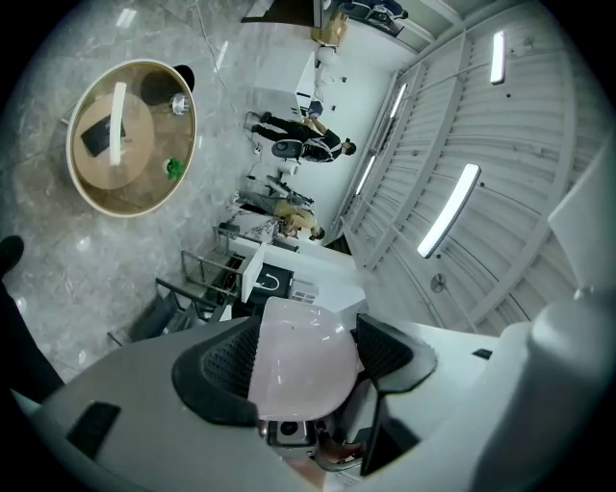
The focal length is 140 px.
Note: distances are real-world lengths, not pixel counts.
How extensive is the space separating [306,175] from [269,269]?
13.441 ft

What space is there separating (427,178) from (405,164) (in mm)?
1045

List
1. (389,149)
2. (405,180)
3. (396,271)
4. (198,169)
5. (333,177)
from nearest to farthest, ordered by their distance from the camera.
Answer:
(198,169) < (396,271) < (405,180) < (389,149) < (333,177)

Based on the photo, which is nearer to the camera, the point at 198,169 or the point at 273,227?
the point at 198,169

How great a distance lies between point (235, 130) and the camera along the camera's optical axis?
56.89 inches

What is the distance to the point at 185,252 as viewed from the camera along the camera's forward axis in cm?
130.9

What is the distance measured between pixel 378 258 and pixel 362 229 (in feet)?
4.85

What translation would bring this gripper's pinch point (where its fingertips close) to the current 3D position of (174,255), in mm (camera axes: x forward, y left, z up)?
(1069, 1381, -41)

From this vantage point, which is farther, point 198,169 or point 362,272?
point 362,272

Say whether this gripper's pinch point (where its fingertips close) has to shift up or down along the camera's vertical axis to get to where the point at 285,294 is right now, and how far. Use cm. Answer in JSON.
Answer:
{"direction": "down", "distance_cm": 69.6}

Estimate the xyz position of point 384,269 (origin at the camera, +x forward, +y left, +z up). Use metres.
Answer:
(2.637, -1.473, -0.461)

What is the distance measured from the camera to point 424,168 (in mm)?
1855

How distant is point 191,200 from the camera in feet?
3.98

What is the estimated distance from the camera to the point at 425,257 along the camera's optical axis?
1436mm

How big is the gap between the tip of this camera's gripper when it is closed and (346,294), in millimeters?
4366

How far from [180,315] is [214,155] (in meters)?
1.75

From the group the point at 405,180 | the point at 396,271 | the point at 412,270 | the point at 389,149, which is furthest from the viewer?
the point at 389,149

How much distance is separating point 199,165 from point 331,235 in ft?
17.22

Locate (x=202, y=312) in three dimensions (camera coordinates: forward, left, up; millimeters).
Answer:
(1225, 1092, -689)

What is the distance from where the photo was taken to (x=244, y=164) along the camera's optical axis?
2144mm

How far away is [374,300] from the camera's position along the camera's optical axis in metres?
2.23

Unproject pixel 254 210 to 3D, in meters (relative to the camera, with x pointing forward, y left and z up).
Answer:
(2.259, 0.886, 0.574)

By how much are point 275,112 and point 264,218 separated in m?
2.05

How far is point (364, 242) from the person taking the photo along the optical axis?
3.75m

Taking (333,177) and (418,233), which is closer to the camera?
(418,233)

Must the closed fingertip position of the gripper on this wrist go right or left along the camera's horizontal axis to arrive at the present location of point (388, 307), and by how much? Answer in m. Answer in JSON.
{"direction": "right", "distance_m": 1.312}

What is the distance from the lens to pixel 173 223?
106.1cm
